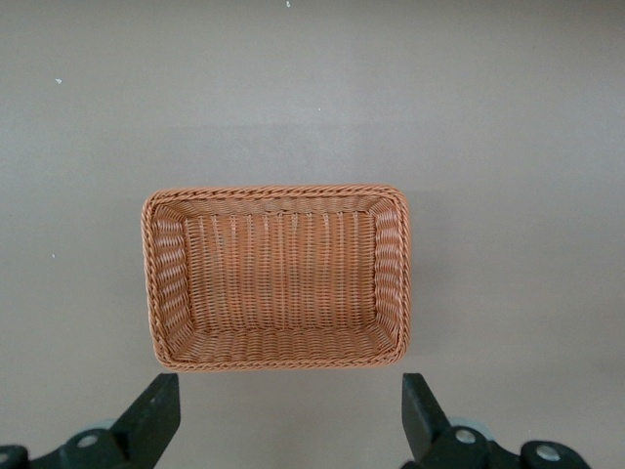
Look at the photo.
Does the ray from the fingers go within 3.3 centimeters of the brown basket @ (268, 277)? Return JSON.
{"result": false}

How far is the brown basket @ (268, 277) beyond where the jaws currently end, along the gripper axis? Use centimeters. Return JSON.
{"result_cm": 38.4}

